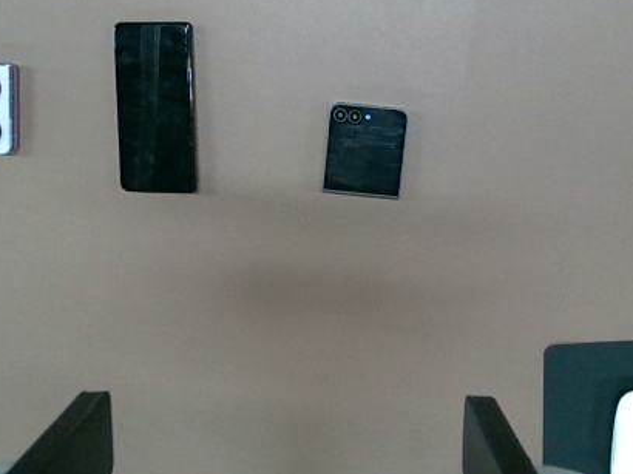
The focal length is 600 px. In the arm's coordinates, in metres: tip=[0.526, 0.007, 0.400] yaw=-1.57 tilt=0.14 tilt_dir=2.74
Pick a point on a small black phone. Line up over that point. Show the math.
Small black phone: pixel (365, 150)
Where the gripper would land: (340, 156)
Gap right in the picture ≈ 0.023 m
Gap up in the picture ≈ 0.006 m
Picture right, in the arm's axes = (cos(yaw), sin(yaw)) = (cos(-1.57), sin(-1.57)) = (0.001, -1.000)
Picture up, in the arm's axes = (-sin(yaw), cos(yaw)) = (1.000, 0.001)
Move = gap right × picture right + gap up × picture up = 0.023 × (0.001, -1.000) + 0.006 × (1.000, 0.001) = (0.006, -0.023) m
Target = tip + move = (0.526, 0.007) + (0.006, -0.023) = (0.532, -0.016) m
Length of the move = √(0.006² + (-0.023)²) = 0.024 m
Lined up already (within 0.02 m)? 0.024 ≥ 0.02, so no
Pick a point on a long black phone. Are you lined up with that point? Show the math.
Long black phone: pixel (153, 107)
Where the gripper would land: (340, 156)
Gap right in the picture ≈ -0.171 m
Gap up in the picture ≈ 0.048 m
Picture right, in the arm's axes = (cos(yaw), sin(yaw)) = (cos(-1.57), sin(-1.57)) = (0.001, -1.000)
Picture up, in the arm's axes = (-sin(yaw), cos(yaw)) = (1.000, 0.001)
Move = gap right × picture right + gap up × picture up = -0.171 × (0.001, -1.000) + 0.048 × (1.000, 0.001) = (0.048, 0.171) m
Target = tip + move = (0.526, 0.007) + (0.048, 0.171) = (0.574, 0.178) m
Length of the move = √(0.048² + 0.171²) = 0.178 m
Lined up (within 0.02 m)? 0.178 ≥ 0.02, so no
